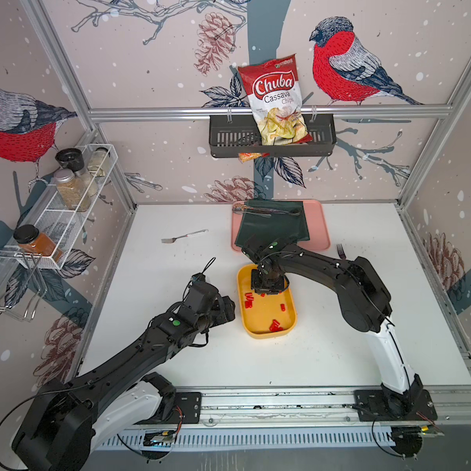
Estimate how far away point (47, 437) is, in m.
0.42
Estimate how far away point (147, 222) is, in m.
1.18
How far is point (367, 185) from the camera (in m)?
1.24
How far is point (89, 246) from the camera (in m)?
0.99
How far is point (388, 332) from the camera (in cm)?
59.7
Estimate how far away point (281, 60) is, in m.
0.84
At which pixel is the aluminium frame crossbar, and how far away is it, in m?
(95, 113), 0.943 m
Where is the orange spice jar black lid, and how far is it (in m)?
(28, 237), 0.596 m
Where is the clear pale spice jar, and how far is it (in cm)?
(96, 158), 87.1 cm
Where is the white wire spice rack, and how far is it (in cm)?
(44, 243), 64.7 cm
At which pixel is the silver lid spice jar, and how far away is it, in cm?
(72, 188), 72.7 cm
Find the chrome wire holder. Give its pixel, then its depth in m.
(12, 285), 0.686 m
